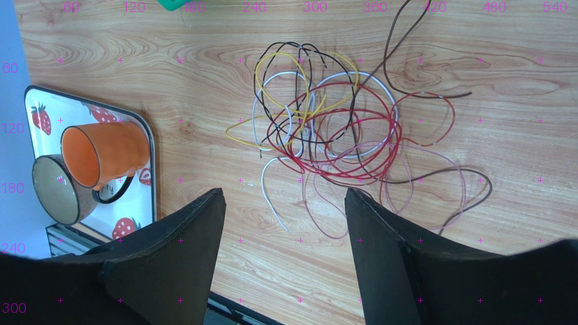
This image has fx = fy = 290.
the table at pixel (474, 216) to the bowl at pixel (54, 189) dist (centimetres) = 63.2
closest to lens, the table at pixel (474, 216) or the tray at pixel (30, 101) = table
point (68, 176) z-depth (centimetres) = 47.3
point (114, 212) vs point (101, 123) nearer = point (101, 123)
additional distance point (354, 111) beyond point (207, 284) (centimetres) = 19.2
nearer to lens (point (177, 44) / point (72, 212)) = point (177, 44)
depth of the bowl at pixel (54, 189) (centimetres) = 50.7
